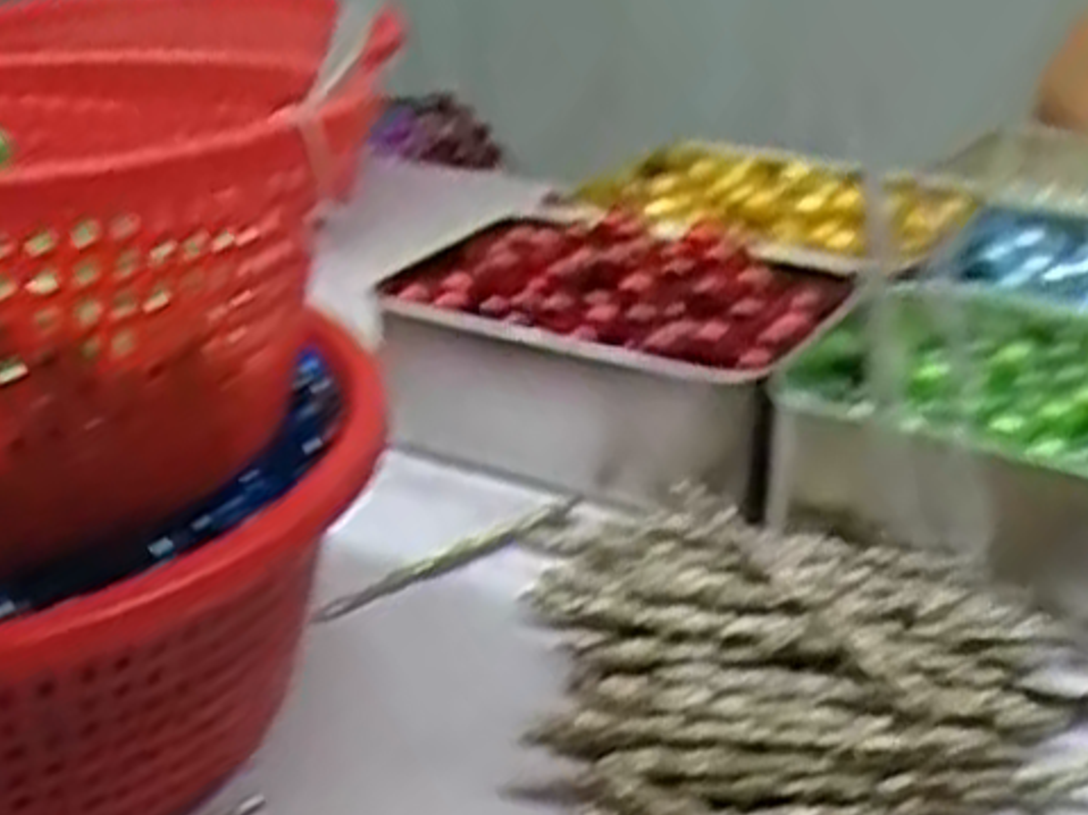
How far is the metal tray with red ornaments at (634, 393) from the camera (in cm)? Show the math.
Opposite edges: (379, 312), (768, 391)
Real size ≈ 21.9 cm
Size in the image = √((768 - 379)² + (391 - 312)²) = 397 px
Focal length ≈ 1580 px
Depth = focal length · real size / size in the image = 1580 · 21.9 / 397 = 87.2 cm
